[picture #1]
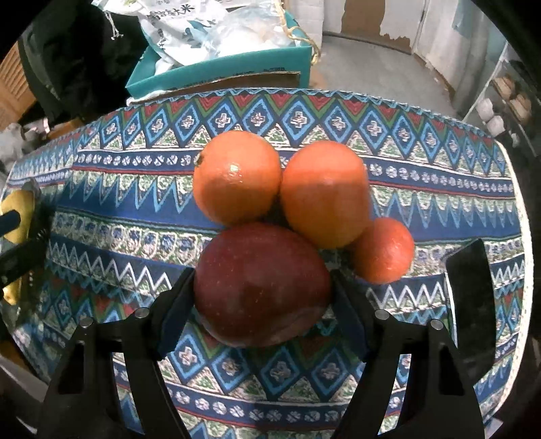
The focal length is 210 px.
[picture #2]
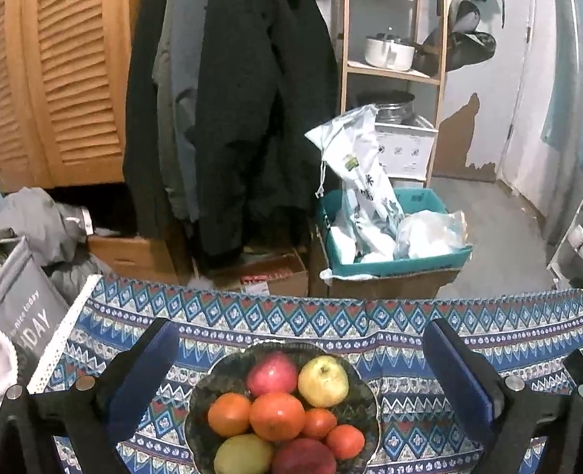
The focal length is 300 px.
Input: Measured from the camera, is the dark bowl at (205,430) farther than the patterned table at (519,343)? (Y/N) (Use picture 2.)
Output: N
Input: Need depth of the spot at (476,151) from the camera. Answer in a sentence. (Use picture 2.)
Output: Looking through the camera, the spot at (476,151) is about 62.5 in away.
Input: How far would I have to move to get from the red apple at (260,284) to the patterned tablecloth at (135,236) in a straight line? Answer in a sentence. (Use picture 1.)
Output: The distance of the red apple at (260,284) from the patterned tablecloth at (135,236) is about 5.3 in.
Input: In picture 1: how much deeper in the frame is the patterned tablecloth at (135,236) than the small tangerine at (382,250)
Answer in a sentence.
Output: Measured from the camera, the patterned tablecloth at (135,236) sits behind the small tangerine at (382,250) by 2.0 in.
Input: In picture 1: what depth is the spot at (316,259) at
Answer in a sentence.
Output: Looking through the camera, the spot at (316,259) is about 3.7 in away.
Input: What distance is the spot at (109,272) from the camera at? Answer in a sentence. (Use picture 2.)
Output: Measured from the camera, the spot at (109,272) is 34.7 in away.
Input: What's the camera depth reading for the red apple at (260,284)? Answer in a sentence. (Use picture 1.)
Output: From the look of it, the red apple at (260,284) is 3.2 in from the camera.
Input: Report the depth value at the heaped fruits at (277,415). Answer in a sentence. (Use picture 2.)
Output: Seen from the camera, the heaped fruits at (277,415) lie at a depth of 11.7 in.
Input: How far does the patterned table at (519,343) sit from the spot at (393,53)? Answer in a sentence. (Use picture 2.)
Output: The spot at (393,53) and the patterned table at (519,343) are 30.5 in apart.
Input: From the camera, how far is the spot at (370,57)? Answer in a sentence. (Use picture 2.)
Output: The spot at (370,57) appears at a camera distance of 28.6 in.
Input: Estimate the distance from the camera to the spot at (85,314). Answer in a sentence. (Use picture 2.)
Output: From where the picture was taken, the spot at (85,314) is about 17.0 in away.
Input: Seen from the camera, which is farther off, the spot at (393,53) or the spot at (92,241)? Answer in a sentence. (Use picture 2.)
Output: Between the spot at (393,53) and the spot at (92,241), the one lying at greater depth is the spot at (92,241).
